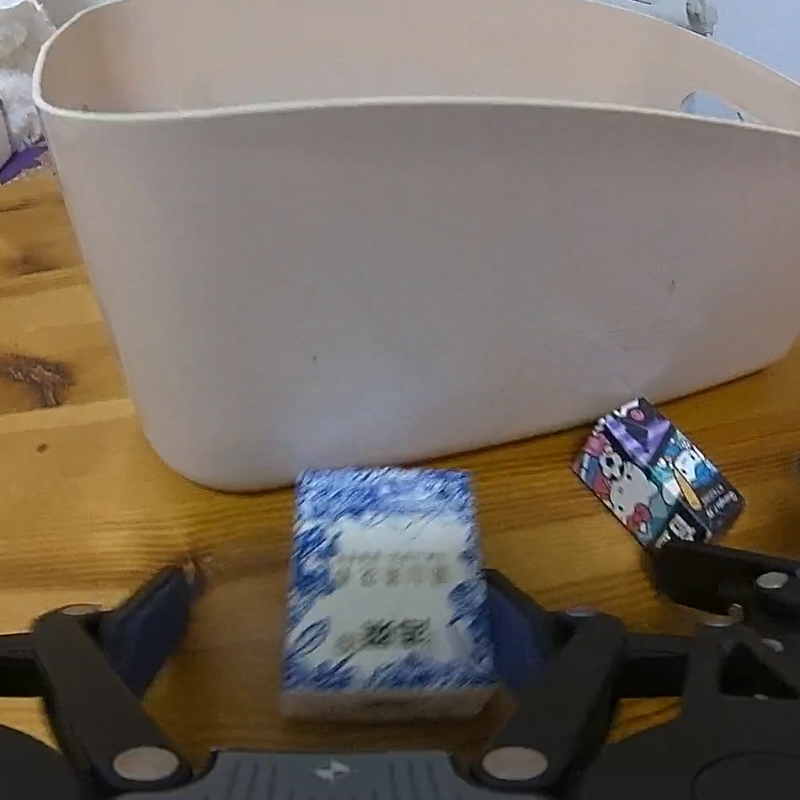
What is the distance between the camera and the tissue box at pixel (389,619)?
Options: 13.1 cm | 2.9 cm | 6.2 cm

13.1 cm

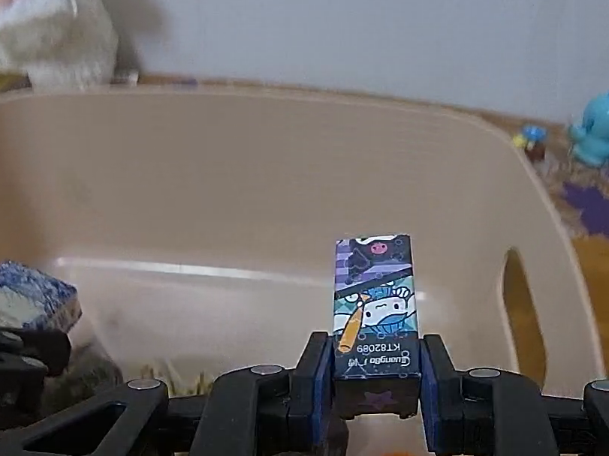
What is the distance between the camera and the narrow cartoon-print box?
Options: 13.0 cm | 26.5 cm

13.0 cm

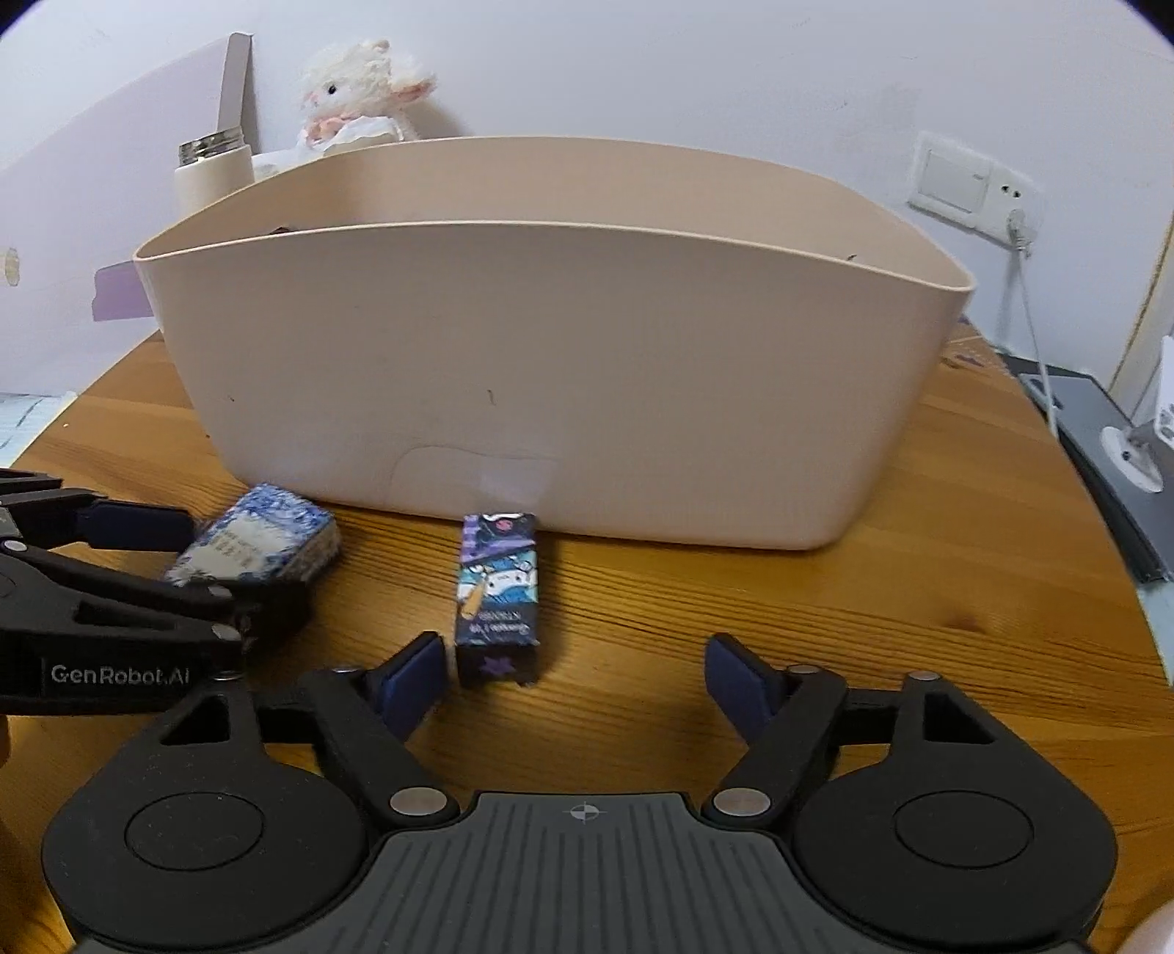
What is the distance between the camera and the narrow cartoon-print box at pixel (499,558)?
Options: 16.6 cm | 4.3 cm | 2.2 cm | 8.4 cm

16.6 cm

